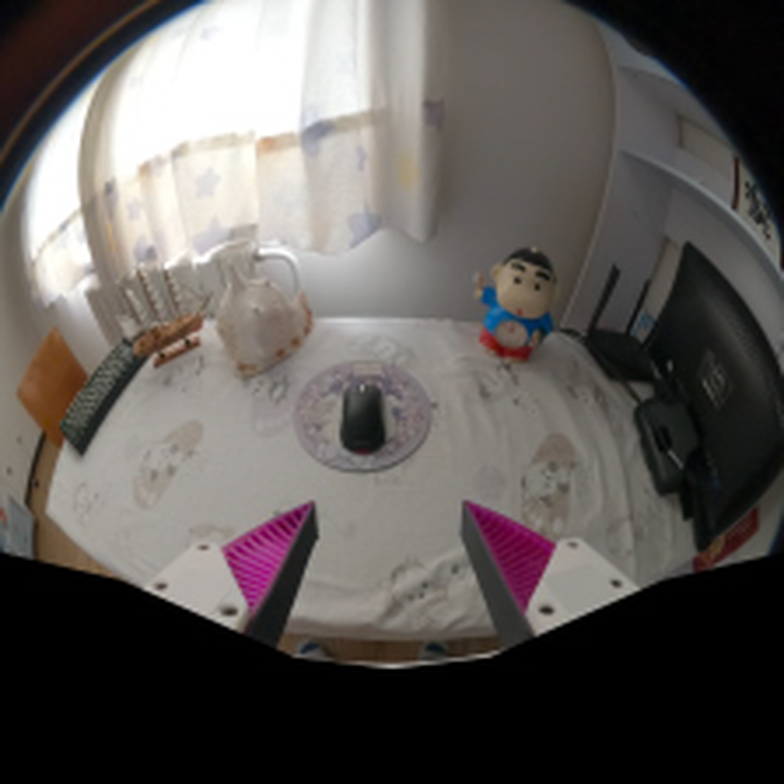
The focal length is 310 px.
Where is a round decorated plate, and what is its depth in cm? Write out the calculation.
Position in the image: (320, 407)
Edge pixels: (295, 416), (428, 416)
Span in the image = 428 − 295 = 133 px
Actual span ≈ 22.0 cm
Depth = focal length × actual span / span in the image = 310 × 22.0 / 133 = 51.3 cm
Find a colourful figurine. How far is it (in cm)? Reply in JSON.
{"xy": [519, 320], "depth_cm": 52.0}
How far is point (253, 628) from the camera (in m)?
0.058
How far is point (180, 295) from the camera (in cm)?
49.5
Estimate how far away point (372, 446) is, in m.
0.446
